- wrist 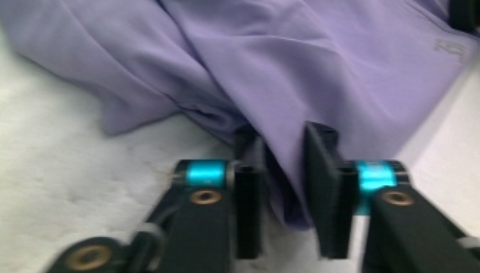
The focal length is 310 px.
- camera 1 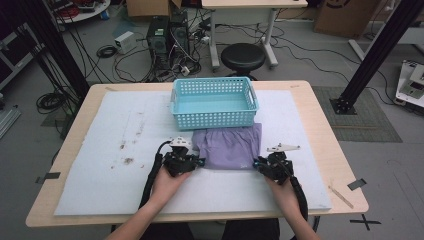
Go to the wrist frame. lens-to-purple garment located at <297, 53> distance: 3.8 inches
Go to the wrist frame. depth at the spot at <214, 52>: 3.7 inches
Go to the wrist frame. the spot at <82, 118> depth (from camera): 3.9 inches
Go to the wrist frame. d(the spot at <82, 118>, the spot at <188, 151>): 1.4 inches
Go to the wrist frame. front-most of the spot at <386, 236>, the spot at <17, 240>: the spot at <386, 236>
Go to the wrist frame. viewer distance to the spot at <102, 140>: 3.7 inches
